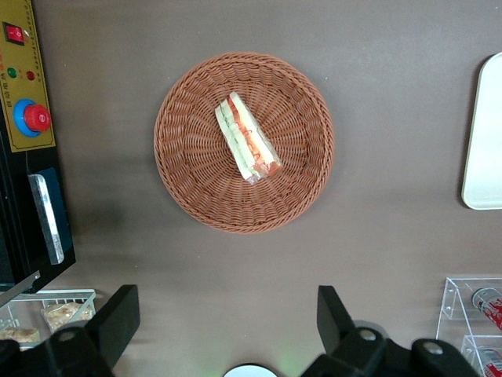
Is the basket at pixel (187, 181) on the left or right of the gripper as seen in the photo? left
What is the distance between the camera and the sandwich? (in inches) 17.5 in
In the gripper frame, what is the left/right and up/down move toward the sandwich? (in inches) 0.2 in to the right, 3.2 in up
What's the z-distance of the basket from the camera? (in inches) 21.5 in
